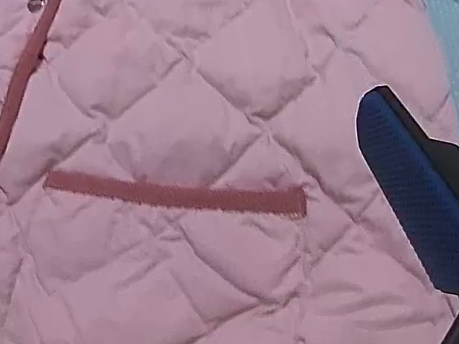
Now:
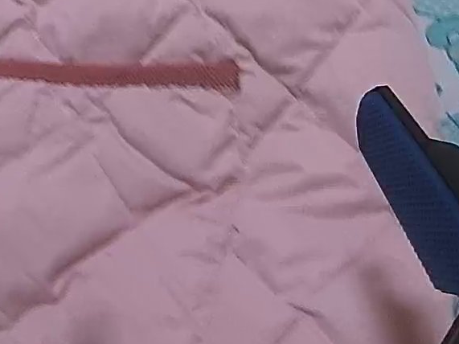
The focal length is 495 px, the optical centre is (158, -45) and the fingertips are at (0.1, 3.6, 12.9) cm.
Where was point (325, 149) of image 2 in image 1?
[381, 270]
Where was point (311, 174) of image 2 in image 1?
[369, 293]
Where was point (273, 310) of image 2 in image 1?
out of view
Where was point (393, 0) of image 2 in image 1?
[445, 131]
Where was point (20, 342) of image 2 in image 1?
out of view
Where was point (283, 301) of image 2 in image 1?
out of view
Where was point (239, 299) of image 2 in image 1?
out of view
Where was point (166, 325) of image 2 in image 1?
out of view
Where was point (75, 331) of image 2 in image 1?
out of view
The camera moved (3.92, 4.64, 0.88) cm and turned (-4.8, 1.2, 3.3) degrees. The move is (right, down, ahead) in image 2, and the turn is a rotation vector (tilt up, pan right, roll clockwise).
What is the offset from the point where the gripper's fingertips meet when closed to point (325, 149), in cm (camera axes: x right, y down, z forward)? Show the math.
Same point in image 1: (381, 270)
Lens distortion: too large to triangulate
Estimated depth ≈ 18.5 cm
Right of the camera ≈ 6.9 cm
Down from the camera ≈ 8.1 cm
Offset = (right, down, depth) - fingertips = (6.9, 8.1, 18.5) - (0.1, 3.6, 12.9) = (6.8, 4.5, 5.6) cm
If I closed now, would that point be between the fingertips? no
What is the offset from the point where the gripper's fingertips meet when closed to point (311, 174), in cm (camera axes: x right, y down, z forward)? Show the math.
Same point in image 1: (369, 293)
Lens distortion: too large to triangulate
Estimated depth ≈ 17.8 cm
Right of the camera ≈ 6.1 cm
Down from the camera ≈ 8.8 cm
Offset = (right, down, depth) - fingertips = (6.1, 8.8, 17.8) - (0.1, 3.6, 12.9) = (6.0, 5.2, 4.9) cm
If I closed now, would that point be between the fingertips? no
